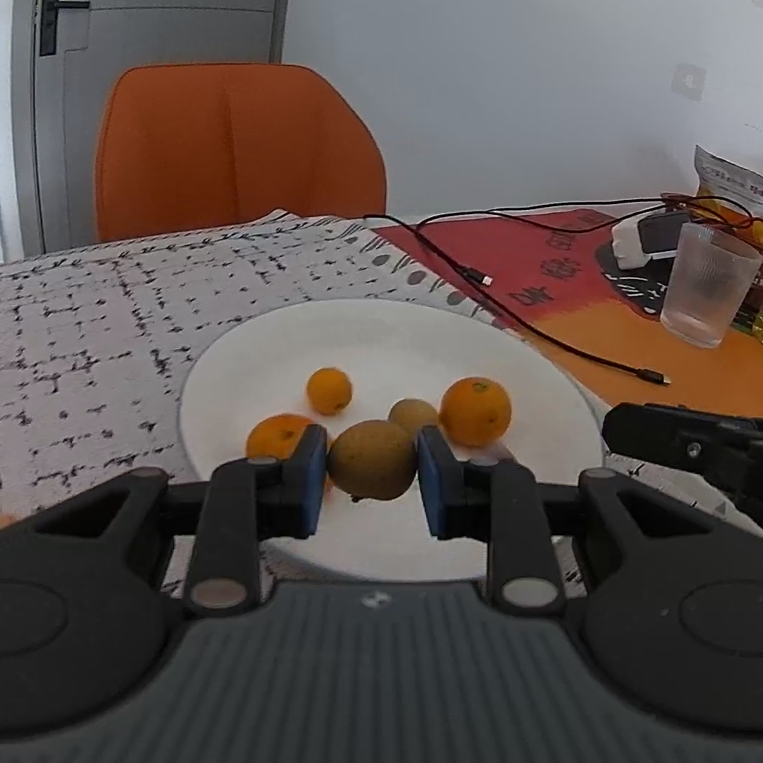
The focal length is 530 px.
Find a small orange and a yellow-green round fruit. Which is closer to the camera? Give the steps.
Small orange: pixel (473, 407), depth ~ 26.4 cm
Yellow-green round fruit: pixel (374, 455), depth ~ 13.0 cm
Comparison: 13.0 < 26.4
Closer to the camera: yellow-green round fruit
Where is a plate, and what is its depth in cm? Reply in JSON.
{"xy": [394, 348], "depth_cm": 32.6}
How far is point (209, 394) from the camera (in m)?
0.247
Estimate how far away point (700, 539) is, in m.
0.063
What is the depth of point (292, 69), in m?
0.823
